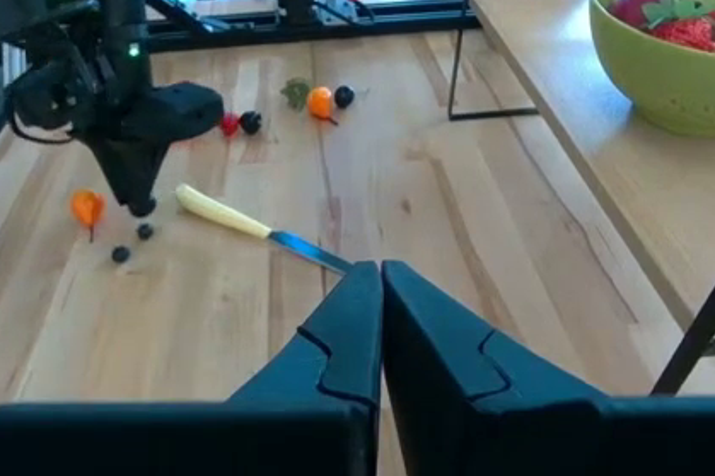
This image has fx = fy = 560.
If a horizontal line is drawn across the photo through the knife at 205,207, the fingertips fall below it.
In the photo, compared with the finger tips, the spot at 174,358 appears lower.
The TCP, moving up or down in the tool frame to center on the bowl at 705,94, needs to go 0.5cm up.
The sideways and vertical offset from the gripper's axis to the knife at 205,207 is 13.2cm to the left and 13.2cm down.
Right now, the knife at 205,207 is 42.2cm from the gripper tips.
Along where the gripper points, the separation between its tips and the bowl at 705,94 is 19.1cm.
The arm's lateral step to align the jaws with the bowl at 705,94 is 18.1cm to the right.
